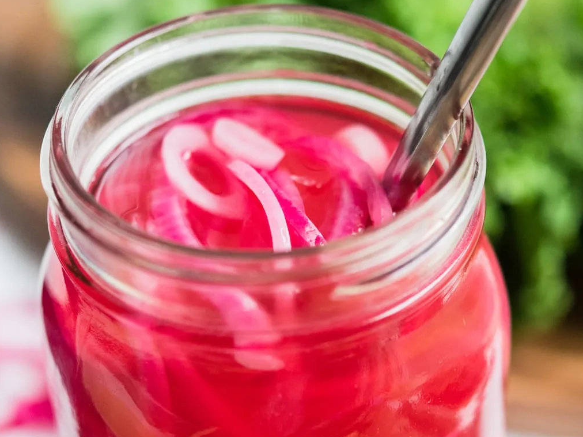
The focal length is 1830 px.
> distance from camera to the jar rim @ <263, 263> in cm?
Approx. 32.5 cm.
> Measure the jar rim @ <263, 263> for me, longest side. Measure in cm.
Approx. 8.2 cm.
